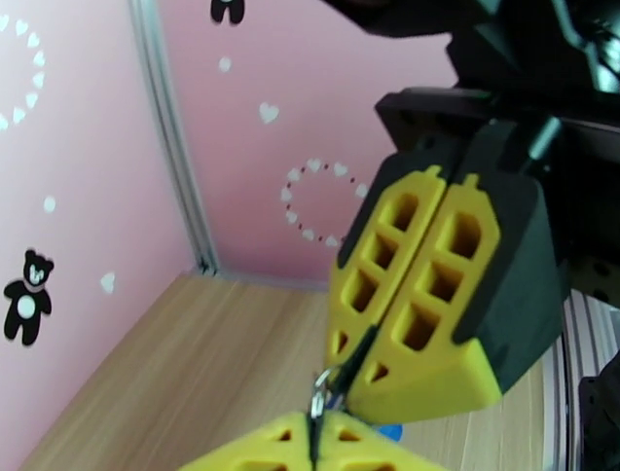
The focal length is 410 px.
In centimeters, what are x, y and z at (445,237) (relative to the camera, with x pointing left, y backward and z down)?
(-3.3, -9.5, 0.1)

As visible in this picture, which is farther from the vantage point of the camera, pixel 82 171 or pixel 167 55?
pixel 167 55

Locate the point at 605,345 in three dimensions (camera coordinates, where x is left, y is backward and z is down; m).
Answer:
(-0.461, -0.485, 0.175)

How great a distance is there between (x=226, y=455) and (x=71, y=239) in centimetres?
63.1

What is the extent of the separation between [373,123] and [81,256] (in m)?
0.523

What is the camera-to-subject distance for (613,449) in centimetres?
32.8

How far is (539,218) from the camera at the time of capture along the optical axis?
0.079 metres

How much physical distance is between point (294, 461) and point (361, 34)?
0.593 metres

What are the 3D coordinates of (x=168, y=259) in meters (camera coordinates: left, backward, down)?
(0.290, -0.804, 0.050)

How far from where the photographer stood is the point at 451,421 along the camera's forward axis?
45.3cm

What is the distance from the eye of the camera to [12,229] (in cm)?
46.9

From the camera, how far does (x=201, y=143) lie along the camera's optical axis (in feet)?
2.470

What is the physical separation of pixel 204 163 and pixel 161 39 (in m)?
0.265

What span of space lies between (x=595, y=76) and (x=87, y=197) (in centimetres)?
68.9

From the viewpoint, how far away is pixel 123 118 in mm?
660

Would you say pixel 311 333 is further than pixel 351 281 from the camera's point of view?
Yes

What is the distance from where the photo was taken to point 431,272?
0.095 meters

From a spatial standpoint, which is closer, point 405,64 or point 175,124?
point 405,64

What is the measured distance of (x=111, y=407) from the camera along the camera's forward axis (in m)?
0.537

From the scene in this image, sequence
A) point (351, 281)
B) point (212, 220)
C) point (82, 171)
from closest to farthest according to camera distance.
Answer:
point (351, 281) → point (82, 171) → point (212, 220)

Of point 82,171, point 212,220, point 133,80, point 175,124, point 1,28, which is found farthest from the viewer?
point 212,220

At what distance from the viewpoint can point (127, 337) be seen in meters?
0.677
